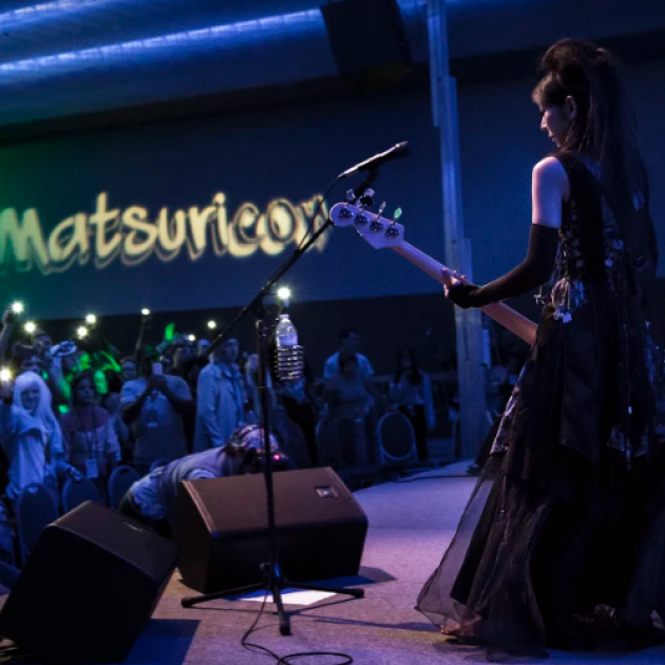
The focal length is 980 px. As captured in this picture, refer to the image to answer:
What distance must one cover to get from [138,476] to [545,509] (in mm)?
4721

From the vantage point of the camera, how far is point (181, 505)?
154 inches

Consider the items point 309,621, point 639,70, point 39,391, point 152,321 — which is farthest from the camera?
point 152,321

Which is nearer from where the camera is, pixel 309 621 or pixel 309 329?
pixel 309 621

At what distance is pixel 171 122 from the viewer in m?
11.9

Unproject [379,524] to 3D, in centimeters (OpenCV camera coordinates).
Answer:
(26, 106, 542)

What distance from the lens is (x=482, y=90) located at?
10.7 m

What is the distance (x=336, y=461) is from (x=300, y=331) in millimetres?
3826

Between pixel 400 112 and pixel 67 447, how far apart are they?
5592 mm

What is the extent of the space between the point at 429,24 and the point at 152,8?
261 cm

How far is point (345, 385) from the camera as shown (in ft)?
29.6

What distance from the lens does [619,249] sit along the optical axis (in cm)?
260

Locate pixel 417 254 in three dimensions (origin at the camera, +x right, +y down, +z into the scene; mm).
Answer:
(249, -228, 2885)

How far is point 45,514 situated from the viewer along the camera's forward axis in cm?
540

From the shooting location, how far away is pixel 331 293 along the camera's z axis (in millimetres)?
11156

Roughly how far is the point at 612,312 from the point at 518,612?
0.81m

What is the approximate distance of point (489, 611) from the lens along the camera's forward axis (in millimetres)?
2494

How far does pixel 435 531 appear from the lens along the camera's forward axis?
498 centimetres

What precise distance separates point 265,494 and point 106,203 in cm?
884

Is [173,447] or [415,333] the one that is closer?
[173,447]

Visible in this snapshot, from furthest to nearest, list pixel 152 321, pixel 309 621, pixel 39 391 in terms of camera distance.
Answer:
pixel 152 321 → pixel 39 391 → pixel 309 621

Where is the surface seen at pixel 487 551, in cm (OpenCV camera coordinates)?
(41, 58, 258)

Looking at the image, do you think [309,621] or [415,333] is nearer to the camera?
[309,621]
